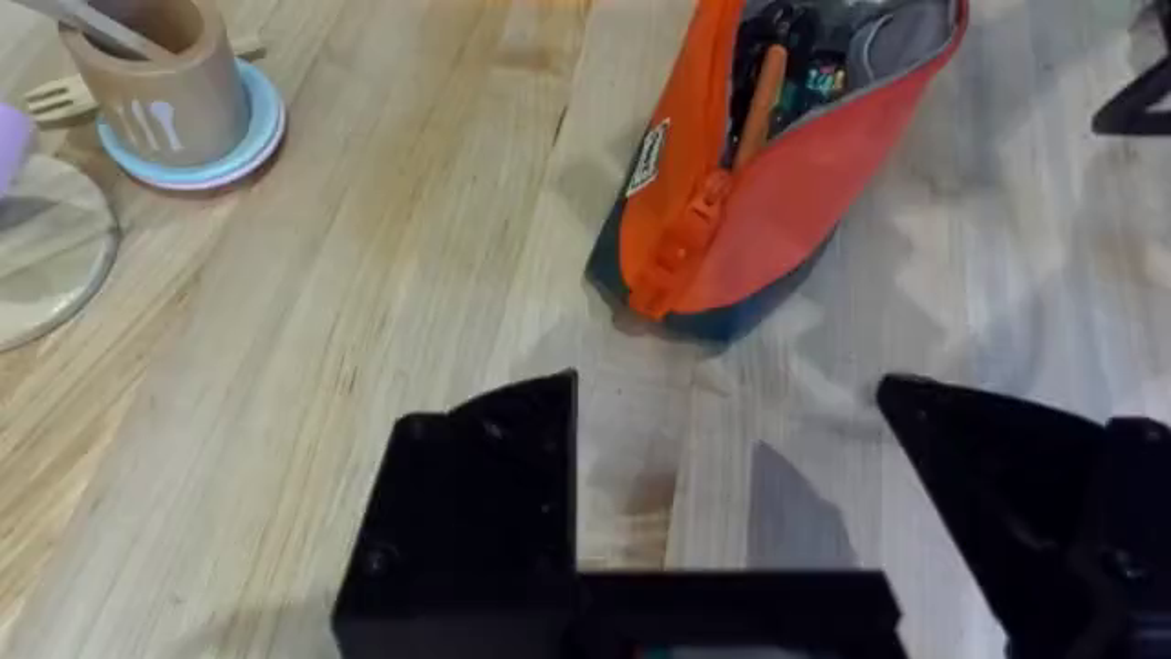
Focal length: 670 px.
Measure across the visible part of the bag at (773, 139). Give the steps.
Physical size ≈ 9.7 cm
Opposite edges: (671, 74), (859, 194)
Size in pixels = √((859 − 671)² + (194 − 74)²) = 223 px
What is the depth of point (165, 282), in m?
0.297
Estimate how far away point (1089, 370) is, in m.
0.334
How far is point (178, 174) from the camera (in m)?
0.303
